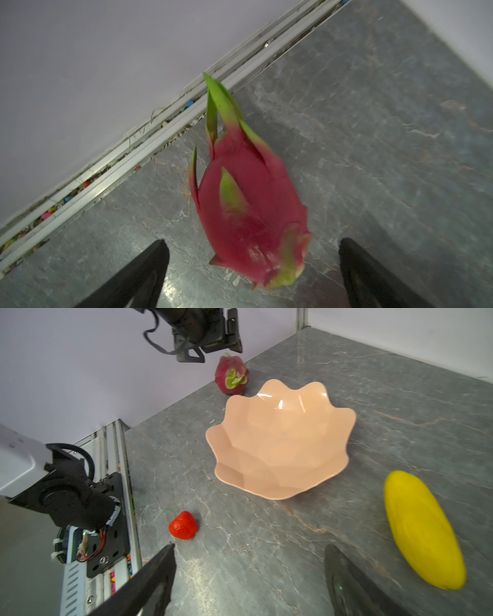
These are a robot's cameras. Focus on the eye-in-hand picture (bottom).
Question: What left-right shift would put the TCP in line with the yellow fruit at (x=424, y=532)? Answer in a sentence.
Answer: The left-right offset of the yellow fruit at (x=424, y=532) with respect to the end effector is 195 mm right.

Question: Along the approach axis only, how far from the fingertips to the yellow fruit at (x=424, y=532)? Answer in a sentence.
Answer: The forward offset of the yellow fruit at (x=424, y=532) from the gripper's fingertips along the tool axis is 71 mm.

